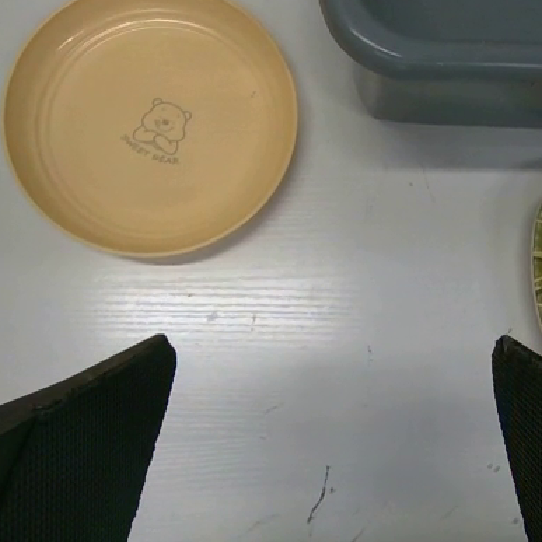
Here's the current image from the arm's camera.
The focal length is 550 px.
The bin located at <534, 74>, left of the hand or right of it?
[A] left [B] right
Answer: [B]
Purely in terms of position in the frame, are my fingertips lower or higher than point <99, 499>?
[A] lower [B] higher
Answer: [B]
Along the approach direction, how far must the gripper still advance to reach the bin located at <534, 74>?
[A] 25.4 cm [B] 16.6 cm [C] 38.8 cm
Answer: [B]
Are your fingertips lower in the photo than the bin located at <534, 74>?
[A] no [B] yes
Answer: [B]
